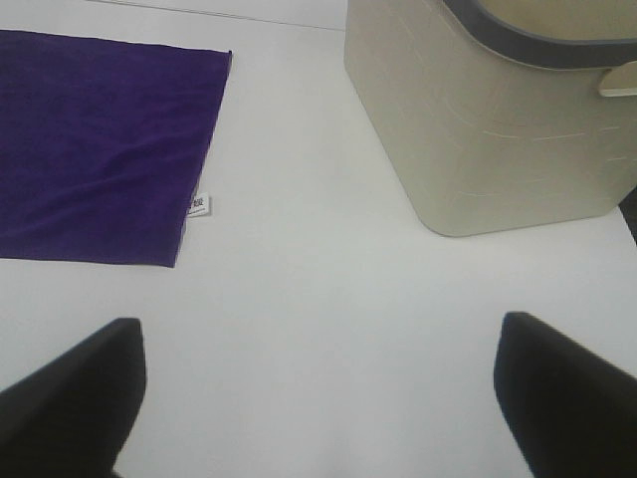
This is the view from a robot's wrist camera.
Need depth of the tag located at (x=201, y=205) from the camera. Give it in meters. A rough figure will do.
0.46 m
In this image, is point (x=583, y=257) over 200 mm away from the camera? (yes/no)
Yes
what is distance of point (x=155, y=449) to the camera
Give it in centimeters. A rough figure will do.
33 cm
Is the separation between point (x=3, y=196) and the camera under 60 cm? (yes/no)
Yes
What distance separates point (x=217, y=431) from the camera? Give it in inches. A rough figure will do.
13 in
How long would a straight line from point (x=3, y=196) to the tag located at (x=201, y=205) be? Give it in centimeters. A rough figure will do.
17 cm
